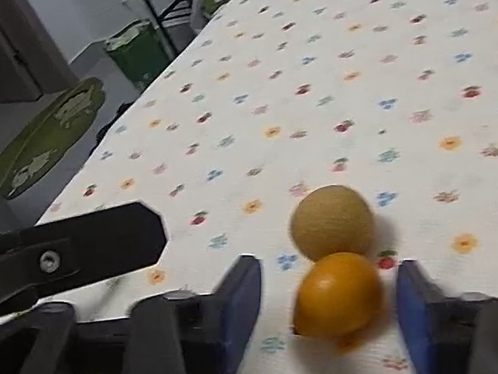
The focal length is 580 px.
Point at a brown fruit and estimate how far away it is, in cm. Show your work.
Position in the image: (331, 220)
Endpoints: (290, 227), (372, 216)
Apparent size = √((372 − 290)² + (227 − 216)²) = 83 px
Actual size ≈ 2.7 cm
Depth = focal length × actual size ÷ apparent size = 580 × 2.7 ÷ 83 = 18.9 cm
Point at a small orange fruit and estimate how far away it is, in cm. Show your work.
Position in the image: (339, 297)
Endpoints: (334, 338), (344, 252)
Apparent size = √((344 − 334)² + (338 − 252)²) = 87 px
Actual size ≈ 2.6 cm
Depth = focal length × actual size ÷ apparent size = 580 × 2.6 ÷ 87 = 17.3 cm
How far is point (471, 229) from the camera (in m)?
0.184
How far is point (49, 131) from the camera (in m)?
2.296
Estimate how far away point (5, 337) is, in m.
0.077
